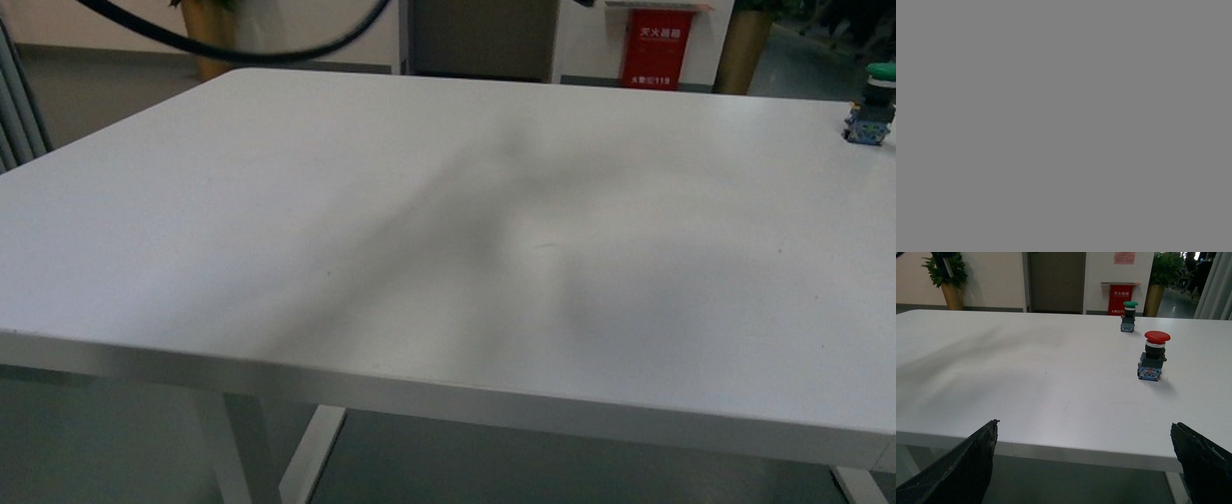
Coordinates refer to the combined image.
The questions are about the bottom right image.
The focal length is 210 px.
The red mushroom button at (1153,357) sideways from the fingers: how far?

Something like 0.130 meters right.

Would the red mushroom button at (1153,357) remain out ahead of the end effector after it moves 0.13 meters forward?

Yes.

